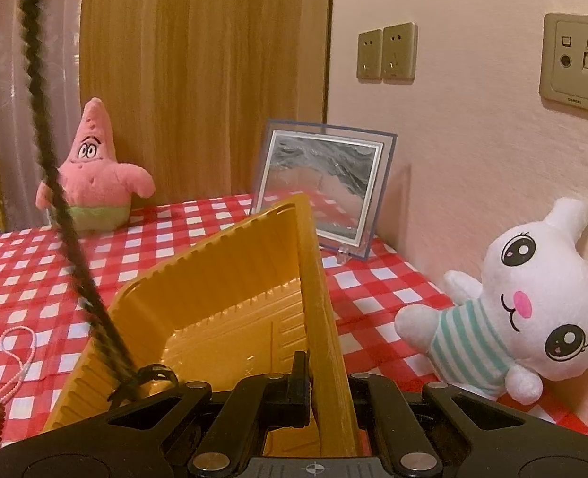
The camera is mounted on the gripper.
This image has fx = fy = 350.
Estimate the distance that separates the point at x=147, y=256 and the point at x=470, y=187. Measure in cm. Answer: 45.0
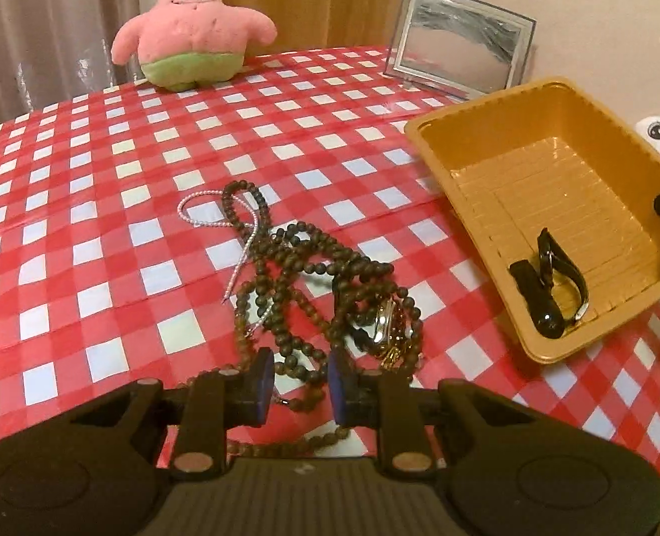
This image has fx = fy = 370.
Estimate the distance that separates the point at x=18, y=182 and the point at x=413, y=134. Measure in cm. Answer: 44.6
